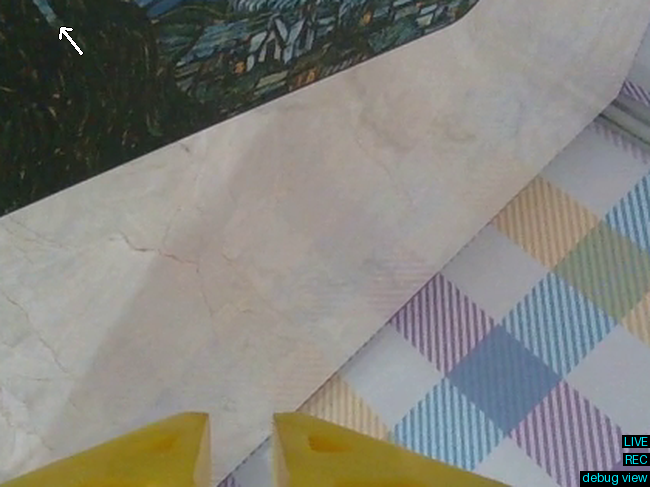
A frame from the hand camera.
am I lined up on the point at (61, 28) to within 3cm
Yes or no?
No
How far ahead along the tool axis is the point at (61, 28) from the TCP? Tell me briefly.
2.2cm more.
